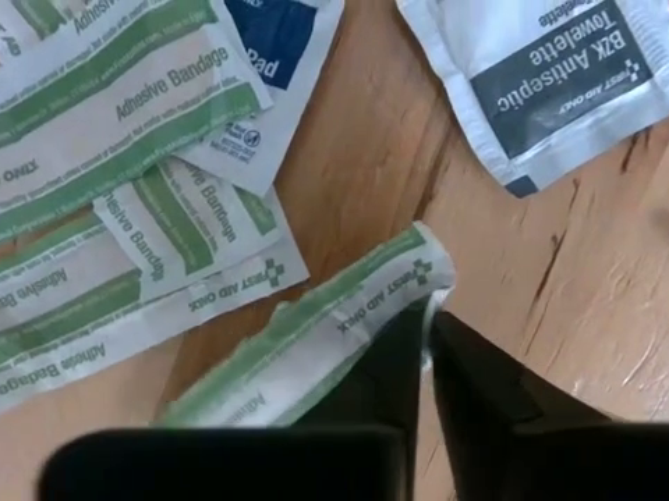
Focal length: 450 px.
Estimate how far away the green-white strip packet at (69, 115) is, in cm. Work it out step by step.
Physical span ≈ 2.8 cm
Opposite edges: (34, 46), (108, 189)
Apparent span = √((108 − 34)² + (189 − 46)²) = 161 px
Distance from the camera = focal length × physical span ÷ apparent span = 450 × 2.8 ÷ 161 = 7.8 cm
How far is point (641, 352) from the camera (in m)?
0.10
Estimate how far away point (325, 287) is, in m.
0.09
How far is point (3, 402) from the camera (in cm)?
9.7
